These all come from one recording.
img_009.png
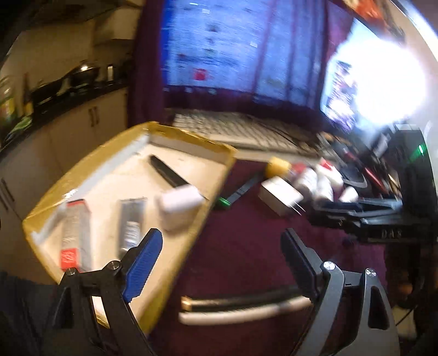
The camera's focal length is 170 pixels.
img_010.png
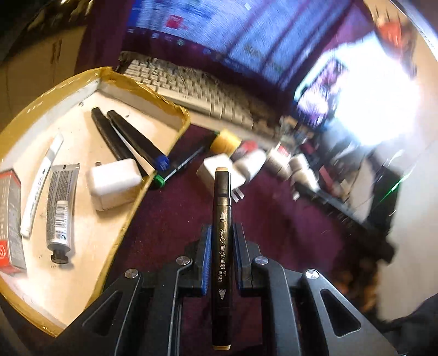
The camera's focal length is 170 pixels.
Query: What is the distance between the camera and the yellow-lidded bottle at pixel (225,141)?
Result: about 23.4 centimeters
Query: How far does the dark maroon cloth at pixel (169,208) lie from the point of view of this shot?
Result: about 17.2 centimeters
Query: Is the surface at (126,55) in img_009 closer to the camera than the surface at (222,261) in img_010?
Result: no
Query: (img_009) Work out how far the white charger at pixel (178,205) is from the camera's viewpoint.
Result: about 15.5 centimeters
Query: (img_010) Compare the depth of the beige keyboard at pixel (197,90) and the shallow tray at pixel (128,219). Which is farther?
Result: the beige keyboard
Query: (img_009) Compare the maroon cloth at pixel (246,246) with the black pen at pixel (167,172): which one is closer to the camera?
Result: the maroon cloth
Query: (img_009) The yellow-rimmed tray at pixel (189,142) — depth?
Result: about 28.7 centimeters
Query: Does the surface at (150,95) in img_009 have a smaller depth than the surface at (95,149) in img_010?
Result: no
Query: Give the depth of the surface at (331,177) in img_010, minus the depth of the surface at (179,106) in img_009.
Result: 5.6 centimeters
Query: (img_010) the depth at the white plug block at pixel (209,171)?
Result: about 20.2 centimeters
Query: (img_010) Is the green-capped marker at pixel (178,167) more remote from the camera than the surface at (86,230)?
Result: yes
